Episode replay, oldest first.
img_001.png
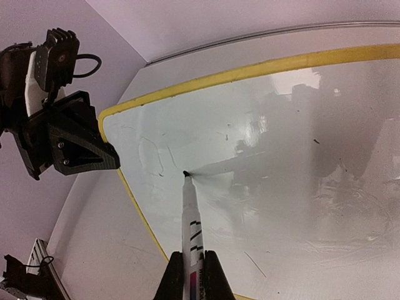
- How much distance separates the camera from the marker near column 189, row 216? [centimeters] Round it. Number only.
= 11
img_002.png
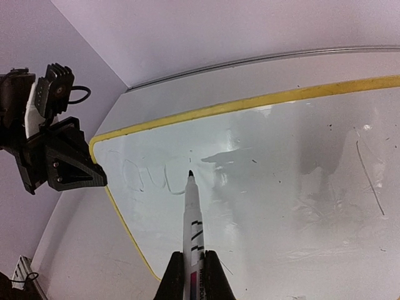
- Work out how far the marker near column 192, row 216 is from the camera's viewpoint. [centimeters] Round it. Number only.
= 11
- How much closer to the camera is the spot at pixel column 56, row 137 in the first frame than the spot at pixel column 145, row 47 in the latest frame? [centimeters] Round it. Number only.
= 44
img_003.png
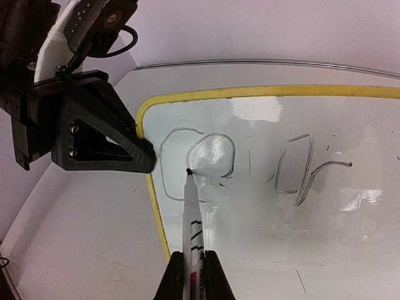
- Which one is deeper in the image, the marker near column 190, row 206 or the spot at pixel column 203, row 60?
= spot at pixel column 203, row 60
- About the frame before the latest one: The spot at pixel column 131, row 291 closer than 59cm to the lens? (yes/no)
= yes
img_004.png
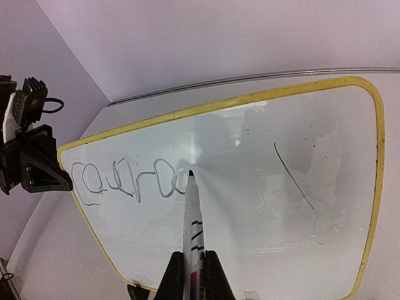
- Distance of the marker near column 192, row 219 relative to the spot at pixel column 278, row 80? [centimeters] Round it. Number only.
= 43
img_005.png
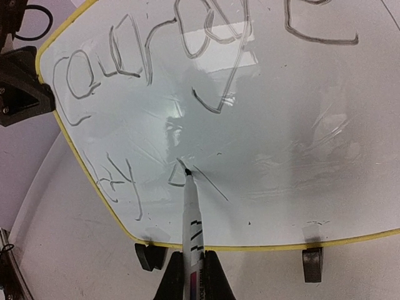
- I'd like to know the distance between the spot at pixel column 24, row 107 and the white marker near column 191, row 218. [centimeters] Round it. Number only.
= 19
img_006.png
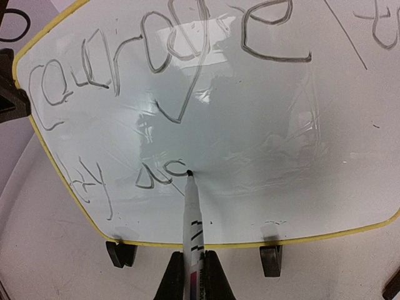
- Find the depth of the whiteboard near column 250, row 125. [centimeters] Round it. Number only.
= 12
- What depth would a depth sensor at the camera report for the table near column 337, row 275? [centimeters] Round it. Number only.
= 14
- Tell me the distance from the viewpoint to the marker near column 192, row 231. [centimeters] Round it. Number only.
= 10
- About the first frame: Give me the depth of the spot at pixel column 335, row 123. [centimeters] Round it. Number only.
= 8
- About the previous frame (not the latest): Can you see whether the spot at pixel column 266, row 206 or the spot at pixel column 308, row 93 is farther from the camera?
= spot at pixel column 266, row 206
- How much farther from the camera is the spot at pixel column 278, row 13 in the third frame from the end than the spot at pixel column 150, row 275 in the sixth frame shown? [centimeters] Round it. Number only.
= 19
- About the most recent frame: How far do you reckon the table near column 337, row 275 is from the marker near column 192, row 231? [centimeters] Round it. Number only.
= 15
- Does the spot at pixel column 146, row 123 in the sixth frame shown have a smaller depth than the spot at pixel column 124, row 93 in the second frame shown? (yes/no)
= yes
